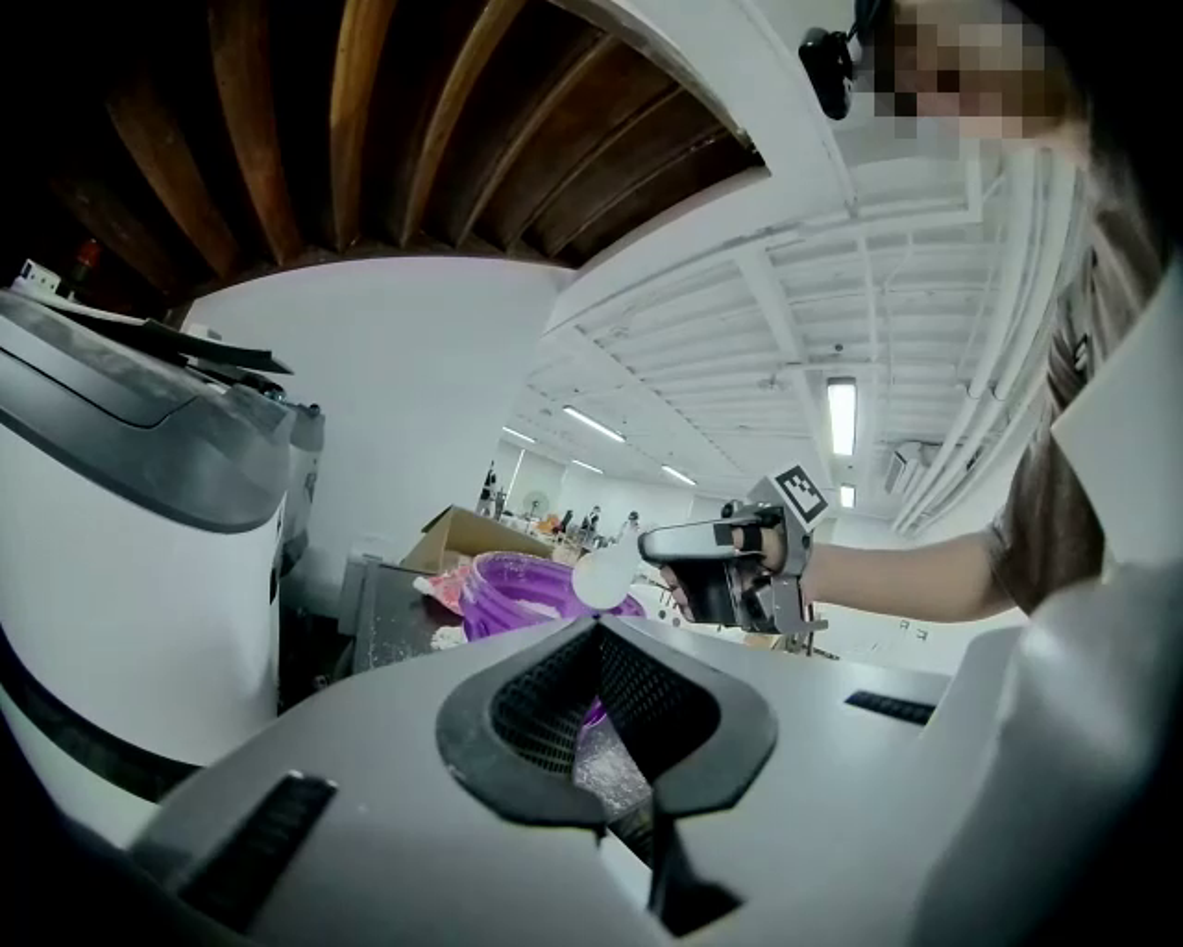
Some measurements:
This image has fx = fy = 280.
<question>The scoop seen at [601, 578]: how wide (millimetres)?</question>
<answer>60 millimetres</answer>
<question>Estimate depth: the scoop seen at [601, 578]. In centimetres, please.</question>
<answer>21.4 centimetres</answer>
